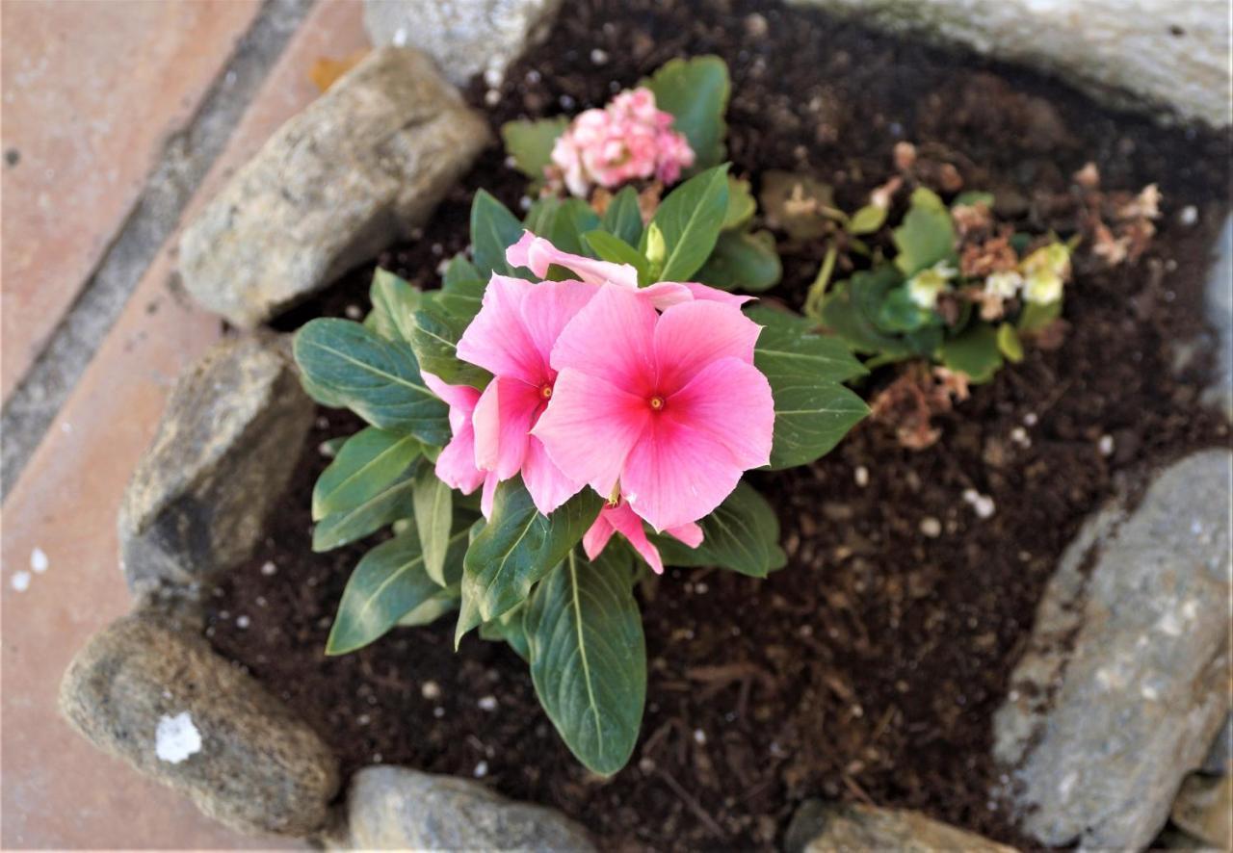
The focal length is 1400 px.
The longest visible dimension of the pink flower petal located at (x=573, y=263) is 0.025 metres.
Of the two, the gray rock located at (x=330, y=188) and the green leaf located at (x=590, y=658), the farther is the gray rock.
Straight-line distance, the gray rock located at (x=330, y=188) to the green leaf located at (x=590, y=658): 0.168 metres.
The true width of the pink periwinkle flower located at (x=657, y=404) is 0.041 metres.
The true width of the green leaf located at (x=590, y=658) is 0.027 metres.
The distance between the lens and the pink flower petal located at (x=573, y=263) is 0.258 metres.
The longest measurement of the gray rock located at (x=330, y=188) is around 0.098 metres.
